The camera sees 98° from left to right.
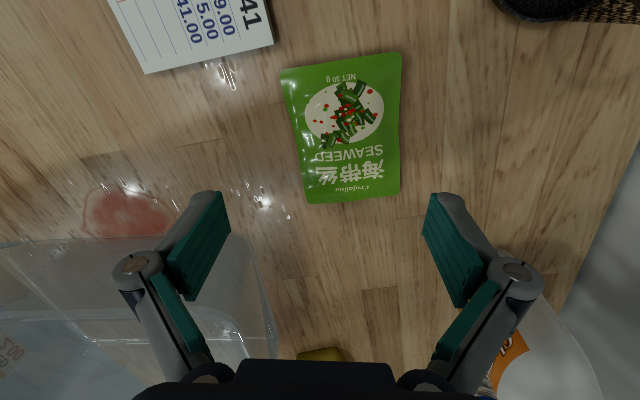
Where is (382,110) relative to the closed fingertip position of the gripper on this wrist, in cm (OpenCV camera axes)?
(4.1, -6.8, 5.9)

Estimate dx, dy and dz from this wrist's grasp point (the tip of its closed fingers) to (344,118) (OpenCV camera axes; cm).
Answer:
(1.5, -6.3, 5.9)

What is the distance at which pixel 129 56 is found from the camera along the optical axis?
0.188m

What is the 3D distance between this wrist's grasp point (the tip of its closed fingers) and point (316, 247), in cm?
15.3

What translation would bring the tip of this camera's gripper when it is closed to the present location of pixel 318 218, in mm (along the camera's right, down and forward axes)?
(-4, 12, 126)

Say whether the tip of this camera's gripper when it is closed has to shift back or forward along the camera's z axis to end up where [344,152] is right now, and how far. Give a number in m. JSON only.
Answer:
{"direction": "forward", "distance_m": 0.073}

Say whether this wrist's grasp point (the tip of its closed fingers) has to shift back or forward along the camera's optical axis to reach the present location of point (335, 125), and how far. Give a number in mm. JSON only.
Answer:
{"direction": "forward", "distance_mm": 61}

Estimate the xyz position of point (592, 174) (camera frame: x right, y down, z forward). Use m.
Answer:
(0.224, -0.021, 0.230)

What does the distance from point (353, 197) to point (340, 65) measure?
4.08 inches

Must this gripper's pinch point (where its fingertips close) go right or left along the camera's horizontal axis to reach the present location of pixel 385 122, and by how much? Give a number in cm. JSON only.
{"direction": "right", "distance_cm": 4.4}

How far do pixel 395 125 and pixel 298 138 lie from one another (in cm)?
7.2

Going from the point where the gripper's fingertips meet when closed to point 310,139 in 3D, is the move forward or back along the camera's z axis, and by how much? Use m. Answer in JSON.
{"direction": "forward", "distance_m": 0.071}

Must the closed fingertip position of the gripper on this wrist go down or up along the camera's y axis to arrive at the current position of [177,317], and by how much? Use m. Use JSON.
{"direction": "down", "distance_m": 0.027}

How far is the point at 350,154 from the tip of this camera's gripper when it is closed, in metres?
0.087

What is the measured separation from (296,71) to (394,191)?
0.400 ft

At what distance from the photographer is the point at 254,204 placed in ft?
0.835

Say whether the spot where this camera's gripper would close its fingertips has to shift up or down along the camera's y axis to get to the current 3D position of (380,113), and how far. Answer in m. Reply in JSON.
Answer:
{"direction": "up", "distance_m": 0.066}

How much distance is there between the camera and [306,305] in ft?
1.106

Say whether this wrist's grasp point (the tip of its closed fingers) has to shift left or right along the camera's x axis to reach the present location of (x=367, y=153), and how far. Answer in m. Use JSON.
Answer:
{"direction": "right", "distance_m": 0.033}

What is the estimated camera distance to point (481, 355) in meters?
0.074
